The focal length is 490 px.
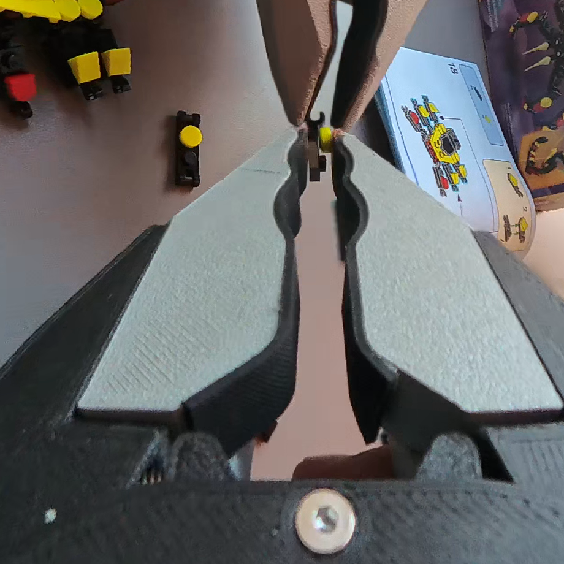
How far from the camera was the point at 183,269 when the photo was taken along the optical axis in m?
0.089

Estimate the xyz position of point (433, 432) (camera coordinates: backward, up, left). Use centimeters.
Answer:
(-7.1, -1.9, -2.1)

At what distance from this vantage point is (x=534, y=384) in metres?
0.069

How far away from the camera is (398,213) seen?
0.319 ft

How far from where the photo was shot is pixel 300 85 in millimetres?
131

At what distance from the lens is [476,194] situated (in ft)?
0.799

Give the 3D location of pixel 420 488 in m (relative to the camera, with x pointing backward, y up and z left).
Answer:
(-0.057, -0.021, -0.015)

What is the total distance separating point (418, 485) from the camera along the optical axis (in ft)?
0.188

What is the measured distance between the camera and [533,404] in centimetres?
6.7

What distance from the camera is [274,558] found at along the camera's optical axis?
0.054 m

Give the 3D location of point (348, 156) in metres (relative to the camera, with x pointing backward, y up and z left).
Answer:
(-0.116, 0.031, -0.017)

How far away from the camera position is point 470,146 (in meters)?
0.252
